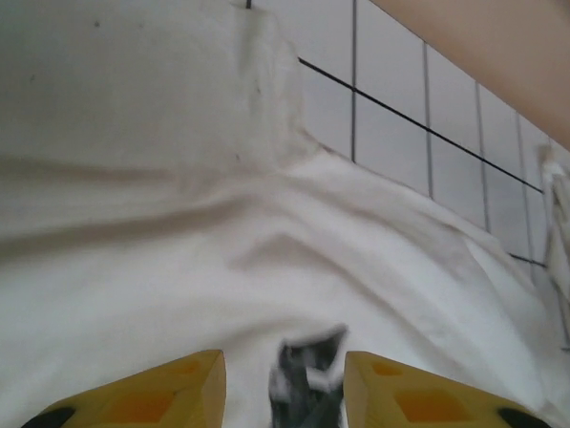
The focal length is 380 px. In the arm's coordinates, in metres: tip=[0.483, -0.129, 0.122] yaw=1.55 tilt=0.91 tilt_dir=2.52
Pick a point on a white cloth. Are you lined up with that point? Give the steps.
White cloth: at (164, 217)
Spot straight below the gripper: (145, 348)
Gap right in the image ≈ 0.003 m
Gap up in the image ≈ 0.065 m
Image right, in the arm's axes = (cos(yaw), sin(yaw)) = (cos(1.55), sin(1.55)) = (0.021, 1.000)
Image up, in the arm's axes = (-sin(yaw), cos(yaw)) = (-1.000, 0.021)
Move = gap right · image right + gap up · image up = 0.003 · (0.021, 1.000) + 0.065 · (-1.000, 0.021) = (-0.065, 0.004) m
New position = tip + move = (0.483, -0.129) + (-0.065, 0.004) = (0.418, -0.125) m
Length of the move = √((-0.065)² + 0.004²) = 0.065 m
Lined up (within 0.02 m)? 0.065 ≥ 0.02, so no
